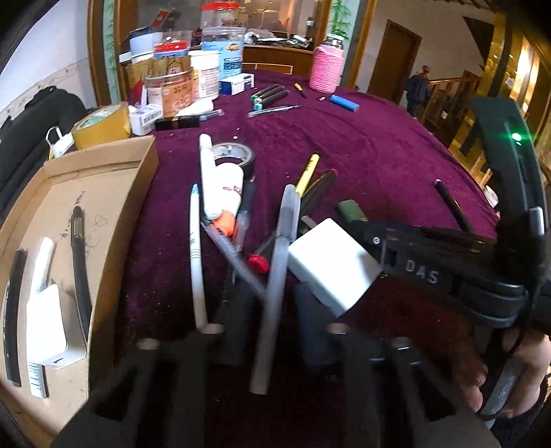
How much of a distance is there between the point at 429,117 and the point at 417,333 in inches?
144.94

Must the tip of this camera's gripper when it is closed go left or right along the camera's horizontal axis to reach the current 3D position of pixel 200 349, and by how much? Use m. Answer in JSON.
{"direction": "left", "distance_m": 0.026}

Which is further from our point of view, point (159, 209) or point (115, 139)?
point (115, 139)

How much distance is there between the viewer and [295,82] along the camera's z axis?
514 mm

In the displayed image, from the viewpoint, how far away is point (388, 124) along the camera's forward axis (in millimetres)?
418

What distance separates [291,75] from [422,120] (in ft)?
10.200

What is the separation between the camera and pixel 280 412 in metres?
0.093

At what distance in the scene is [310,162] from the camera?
0.760 feet

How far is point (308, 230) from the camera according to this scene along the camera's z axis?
0.527 feet

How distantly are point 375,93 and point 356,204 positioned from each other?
16.248ft

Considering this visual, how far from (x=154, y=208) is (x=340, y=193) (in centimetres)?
19.1

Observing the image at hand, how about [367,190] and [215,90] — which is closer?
[367,190]

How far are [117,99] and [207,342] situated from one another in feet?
5.994

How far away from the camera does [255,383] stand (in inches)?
3.45

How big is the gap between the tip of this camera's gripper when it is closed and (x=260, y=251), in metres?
0.026

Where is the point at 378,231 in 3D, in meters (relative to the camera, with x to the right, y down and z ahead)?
(0.075, 0.000, 0.139)

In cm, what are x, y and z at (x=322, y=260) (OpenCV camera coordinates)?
(3.1, 1.9, 13.5)

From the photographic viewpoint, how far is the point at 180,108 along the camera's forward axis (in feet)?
0.940

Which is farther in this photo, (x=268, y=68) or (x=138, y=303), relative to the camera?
(x=268, y=68)

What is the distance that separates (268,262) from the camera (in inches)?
5.49

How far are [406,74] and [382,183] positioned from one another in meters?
5.208

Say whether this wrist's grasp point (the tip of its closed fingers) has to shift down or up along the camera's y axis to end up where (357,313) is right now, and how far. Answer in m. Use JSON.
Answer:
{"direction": "down", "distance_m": 0.026}

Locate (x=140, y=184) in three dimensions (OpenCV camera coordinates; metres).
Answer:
(-0.120, -0.042, 0.159)

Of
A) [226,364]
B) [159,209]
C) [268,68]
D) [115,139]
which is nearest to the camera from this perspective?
[226,364]

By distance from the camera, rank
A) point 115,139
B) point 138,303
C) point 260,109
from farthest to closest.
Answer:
point 260,109 > point 115,139 > point 138,303

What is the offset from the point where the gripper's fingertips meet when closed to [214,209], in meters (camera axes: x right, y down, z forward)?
(-0.042, -0.050, 0.013)

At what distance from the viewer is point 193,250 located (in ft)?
0.492
